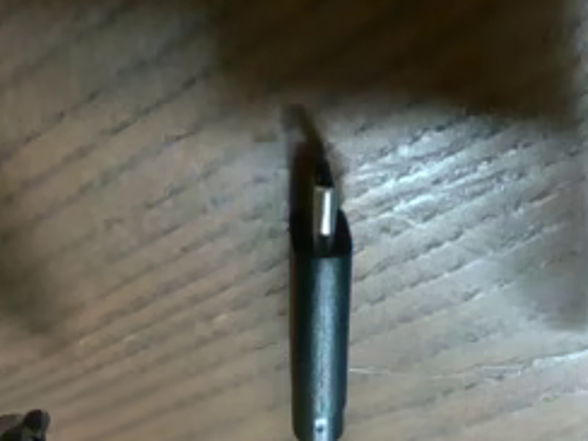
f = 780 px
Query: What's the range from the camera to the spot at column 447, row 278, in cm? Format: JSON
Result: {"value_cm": 9.8}
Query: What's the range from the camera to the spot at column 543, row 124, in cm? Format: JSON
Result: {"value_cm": 8.3}
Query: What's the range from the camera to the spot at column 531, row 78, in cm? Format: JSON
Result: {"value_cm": 8.0}
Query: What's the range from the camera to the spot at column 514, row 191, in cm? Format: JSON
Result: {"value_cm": 8.9}
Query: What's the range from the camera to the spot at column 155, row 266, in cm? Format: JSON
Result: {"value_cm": 9.9}
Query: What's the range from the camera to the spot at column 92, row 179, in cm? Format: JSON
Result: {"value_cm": 9.0}
